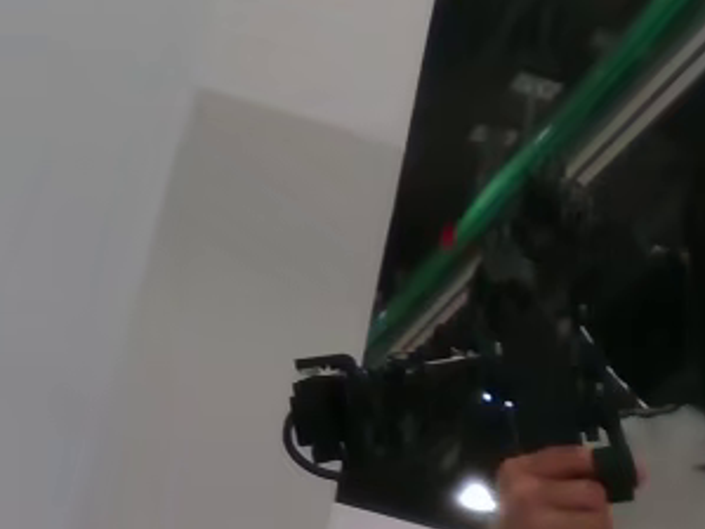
At what distance from the camera does pixel column 350, row 289 appear, in metres? about 2.16 metres
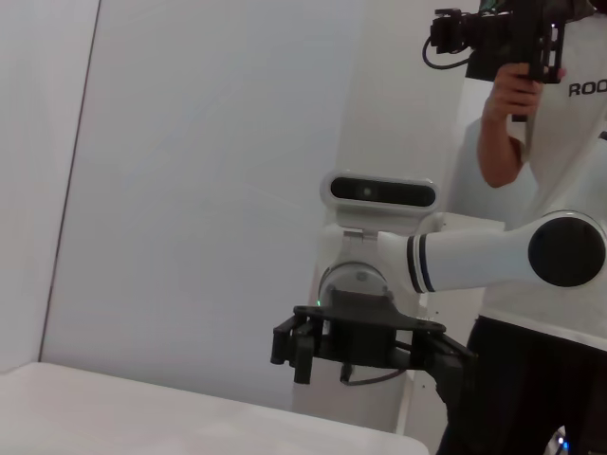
At what distance from the camera does pixel column 374, row 165 appear, in metres? about 1.93 metres
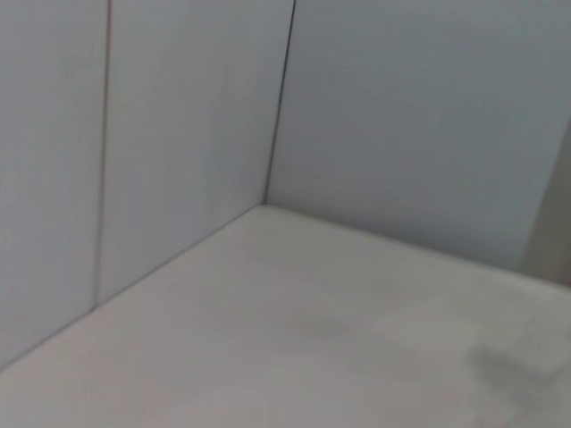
At what distance from the camera does pixel column 151, row 307 appear, in metres? about 0.49 metres
